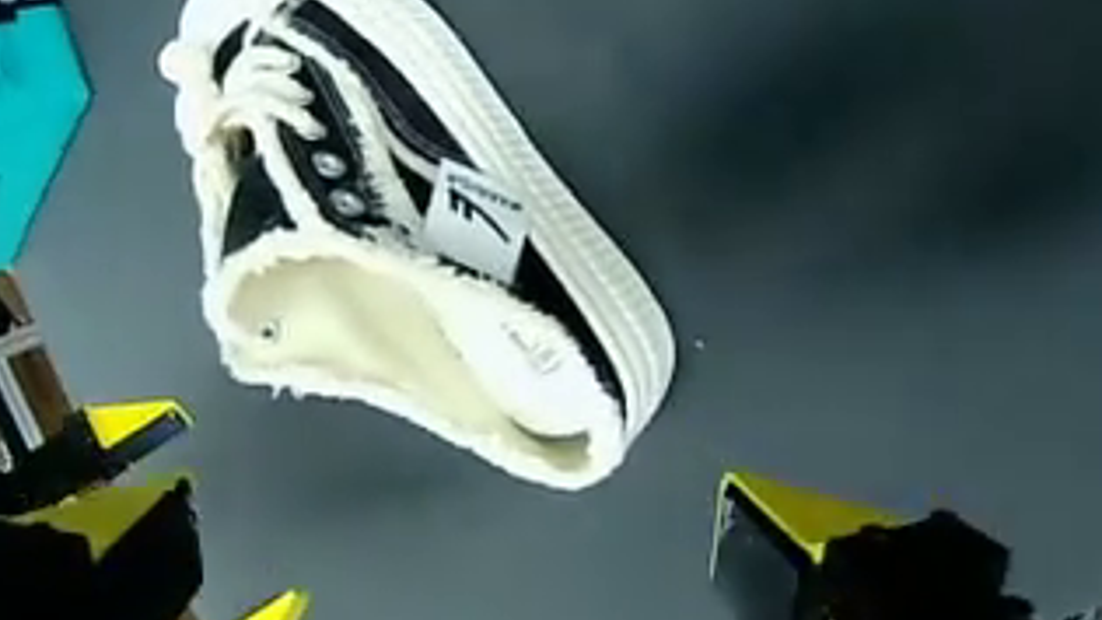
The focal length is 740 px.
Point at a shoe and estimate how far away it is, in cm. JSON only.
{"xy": [418, 204], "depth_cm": 24.5}
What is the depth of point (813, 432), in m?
0.23
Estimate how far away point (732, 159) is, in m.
0.23
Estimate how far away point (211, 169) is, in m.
0.27
